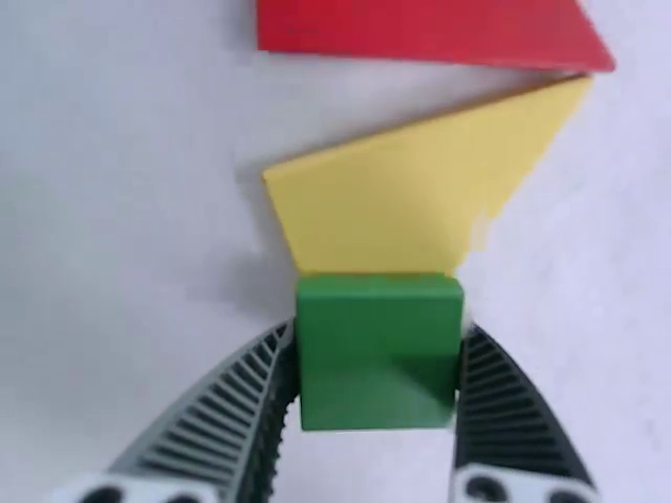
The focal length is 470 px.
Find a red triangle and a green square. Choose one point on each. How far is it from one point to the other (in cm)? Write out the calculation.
Red triangle: pixel (529, 34), depth: about 8.6 cm
Green square: pixel (379, 335), depth: about 10.2 cm
Offset across the image: about 6.3 cm
Depth offset = 10.2 - 8.6 = 1.6 cm
Straight-line distance = sqrt(offset across the image^2 + depth offset^2) = sqrt(6.3^2 + 1.6^2) = 6.5 cm
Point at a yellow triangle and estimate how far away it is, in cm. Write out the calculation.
Location: (394, 201)
Edge pixels: (424, 120), (464, 256)
Size in the image = sqrt((464 - 424)^2 + (256 - 120)^2) = 142 px
Actual size: about 3.2 cm
Depth = focal length * actual size / size in the image = 470 * 3.2 / 142 = 10.6 cm
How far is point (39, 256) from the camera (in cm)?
11.6
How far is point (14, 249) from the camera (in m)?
0.12
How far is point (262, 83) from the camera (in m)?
0.10
